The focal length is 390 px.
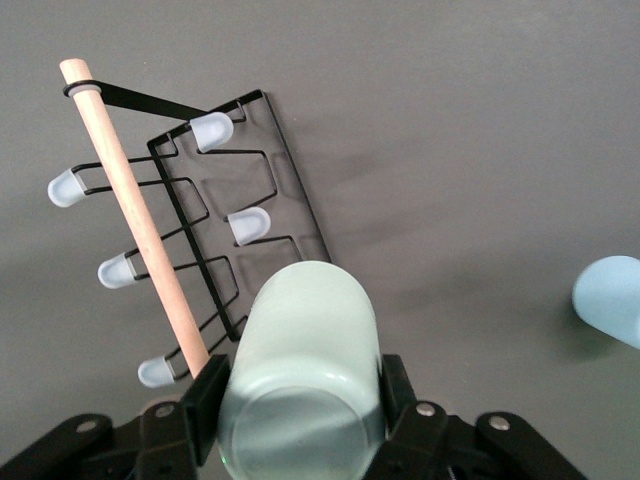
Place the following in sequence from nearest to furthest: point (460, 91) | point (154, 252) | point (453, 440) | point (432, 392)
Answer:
point (453, 440) → point (154, 252) → point (460, 91) → point (432, 392)

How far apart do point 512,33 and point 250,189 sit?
28.3 centimetres

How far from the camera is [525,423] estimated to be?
0.104 m

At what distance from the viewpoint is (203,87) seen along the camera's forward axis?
0.381 meters

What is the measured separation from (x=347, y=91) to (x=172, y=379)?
29.4cm

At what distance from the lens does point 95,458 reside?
100mm

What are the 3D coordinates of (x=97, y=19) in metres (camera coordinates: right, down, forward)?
(-0.222, -0.219, 0.379)

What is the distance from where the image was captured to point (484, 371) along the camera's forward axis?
0.405 m

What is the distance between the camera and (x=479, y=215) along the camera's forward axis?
14.83 inches

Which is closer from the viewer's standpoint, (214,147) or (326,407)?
(326,407)

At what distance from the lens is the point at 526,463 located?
89 mm

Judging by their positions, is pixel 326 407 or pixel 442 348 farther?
pixel 442 348

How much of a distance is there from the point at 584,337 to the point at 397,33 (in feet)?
1.151

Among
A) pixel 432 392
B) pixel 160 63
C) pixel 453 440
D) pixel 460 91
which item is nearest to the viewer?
pixel 453 440

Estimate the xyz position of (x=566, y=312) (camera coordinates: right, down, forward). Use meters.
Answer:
(0.245, 0.071, 0.385)

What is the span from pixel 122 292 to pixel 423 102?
0.377 m

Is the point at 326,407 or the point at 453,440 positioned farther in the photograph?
the point at 326,407

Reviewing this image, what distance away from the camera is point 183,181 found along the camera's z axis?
0.400 m

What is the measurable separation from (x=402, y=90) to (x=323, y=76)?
0.249 ft

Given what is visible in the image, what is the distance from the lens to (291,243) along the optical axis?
400 millimetres

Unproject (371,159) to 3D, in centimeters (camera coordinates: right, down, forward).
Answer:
(4.8, -8.0, 37.7)

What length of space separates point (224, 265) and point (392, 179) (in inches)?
7.70

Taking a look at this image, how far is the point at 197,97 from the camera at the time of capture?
383 mm
